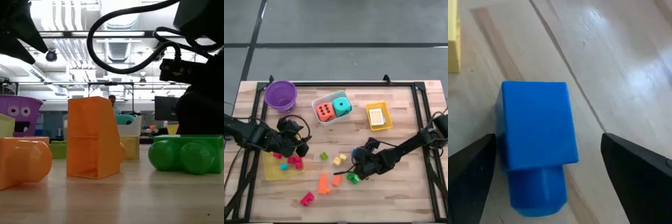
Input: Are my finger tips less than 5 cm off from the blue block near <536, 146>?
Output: Yes
